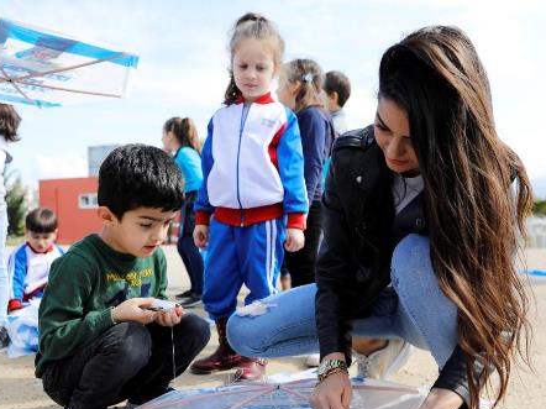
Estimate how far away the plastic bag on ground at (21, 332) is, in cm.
269.7
